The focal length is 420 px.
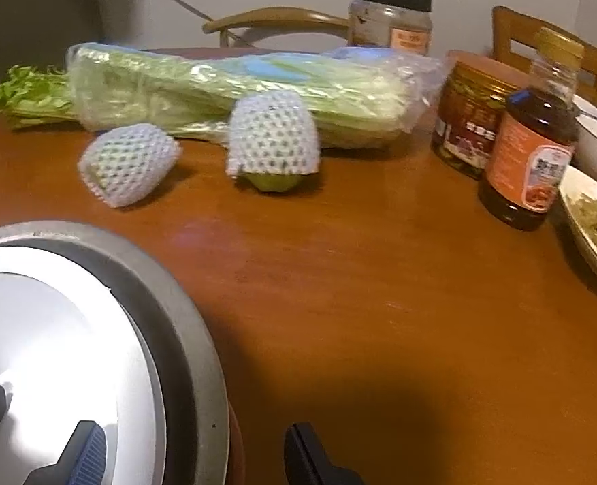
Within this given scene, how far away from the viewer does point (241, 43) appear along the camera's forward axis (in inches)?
47.57

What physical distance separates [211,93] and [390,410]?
240 millimetres

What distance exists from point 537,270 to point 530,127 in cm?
9.8

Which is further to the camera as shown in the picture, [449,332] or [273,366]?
[449,332]

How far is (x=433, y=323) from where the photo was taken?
0.217m

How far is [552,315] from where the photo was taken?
0.235 m

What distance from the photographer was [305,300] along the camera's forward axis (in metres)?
0.219

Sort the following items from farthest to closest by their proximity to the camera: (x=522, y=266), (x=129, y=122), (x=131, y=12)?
1. (x=131, y=12)
2. (x=129, y=122)
3. (x=522, y=266)

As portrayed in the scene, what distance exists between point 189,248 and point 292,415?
11.9 centimetres

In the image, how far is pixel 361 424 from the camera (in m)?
0.168

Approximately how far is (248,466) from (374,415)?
2.35 inches

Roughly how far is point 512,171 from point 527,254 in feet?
0.194

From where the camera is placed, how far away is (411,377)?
0.190 m

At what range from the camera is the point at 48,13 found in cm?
84.1

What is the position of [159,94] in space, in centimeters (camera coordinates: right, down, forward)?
(-10.3, -12.1, 30.8)

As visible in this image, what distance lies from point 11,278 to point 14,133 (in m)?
0.372

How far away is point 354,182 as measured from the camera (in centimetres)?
31.5

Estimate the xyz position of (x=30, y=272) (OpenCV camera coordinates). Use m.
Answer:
(-0.074, 0.006, 0.101)

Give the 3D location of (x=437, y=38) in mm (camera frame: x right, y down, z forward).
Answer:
(470, -656, 1183)

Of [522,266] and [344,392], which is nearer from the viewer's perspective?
[344,392]

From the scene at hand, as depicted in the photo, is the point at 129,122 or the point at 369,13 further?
the point at 369,13

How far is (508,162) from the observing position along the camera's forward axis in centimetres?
28.0

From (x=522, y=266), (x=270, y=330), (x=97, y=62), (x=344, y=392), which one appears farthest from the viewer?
(x=97, y=62)
